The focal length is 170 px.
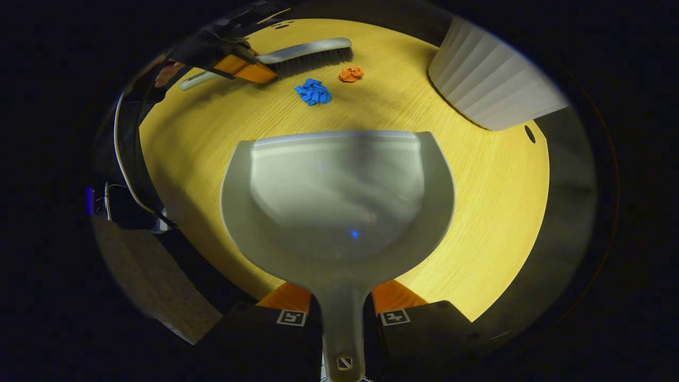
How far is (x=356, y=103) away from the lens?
19.9cm

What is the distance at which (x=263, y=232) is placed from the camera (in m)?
0.15

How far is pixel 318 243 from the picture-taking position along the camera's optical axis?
0.16 meters

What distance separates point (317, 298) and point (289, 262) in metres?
0.05

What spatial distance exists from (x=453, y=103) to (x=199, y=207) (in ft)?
1.43

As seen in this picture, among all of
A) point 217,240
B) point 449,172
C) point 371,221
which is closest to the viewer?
point 449,172

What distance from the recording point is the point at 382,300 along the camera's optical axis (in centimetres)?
8.5

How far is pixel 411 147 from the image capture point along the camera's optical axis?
0.17m

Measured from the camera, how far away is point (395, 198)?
0.544 feet

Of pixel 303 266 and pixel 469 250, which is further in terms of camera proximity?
pixel 469 250

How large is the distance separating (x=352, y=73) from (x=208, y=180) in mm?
278

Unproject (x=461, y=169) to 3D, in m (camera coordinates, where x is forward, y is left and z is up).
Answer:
(0.185, -0.164, 0.040)

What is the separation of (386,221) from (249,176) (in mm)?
157

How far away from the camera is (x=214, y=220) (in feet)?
0.62

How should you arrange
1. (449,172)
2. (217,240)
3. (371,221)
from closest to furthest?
(449,172), (371,221), (217,240)

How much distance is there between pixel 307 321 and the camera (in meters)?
0.06

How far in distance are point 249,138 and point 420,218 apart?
24.0 centimetres

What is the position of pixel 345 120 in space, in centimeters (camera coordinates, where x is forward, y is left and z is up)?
(19.7, -0.7, 10.9)

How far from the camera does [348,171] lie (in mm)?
174

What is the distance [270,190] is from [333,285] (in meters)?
0.12

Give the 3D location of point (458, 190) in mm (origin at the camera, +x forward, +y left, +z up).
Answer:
(183, -153, 7)

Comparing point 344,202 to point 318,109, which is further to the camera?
point 318,109

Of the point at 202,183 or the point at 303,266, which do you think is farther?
the point at 202,183
